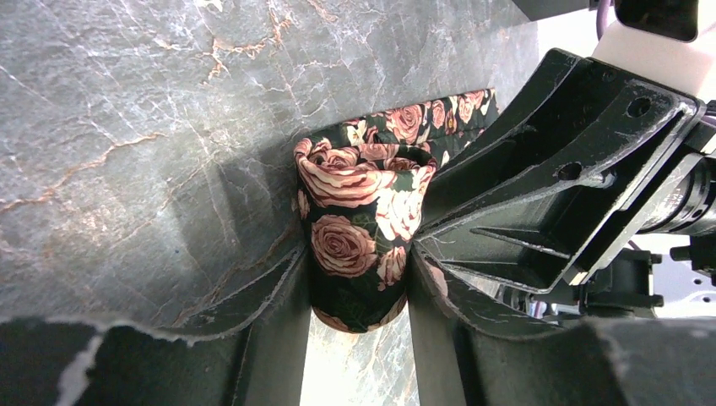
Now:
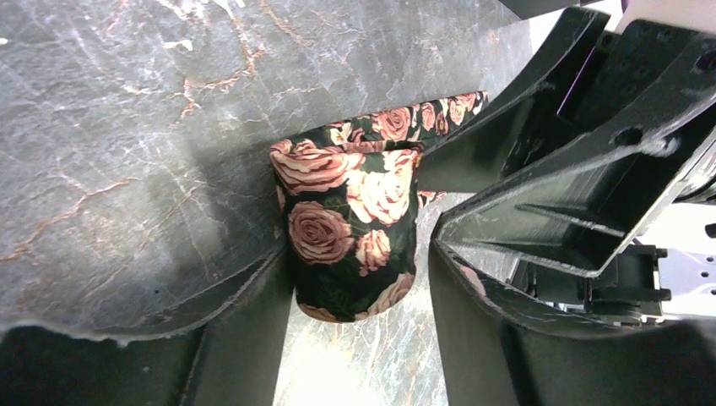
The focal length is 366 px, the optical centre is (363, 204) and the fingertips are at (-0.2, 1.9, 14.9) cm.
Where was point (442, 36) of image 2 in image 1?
[457, 28]
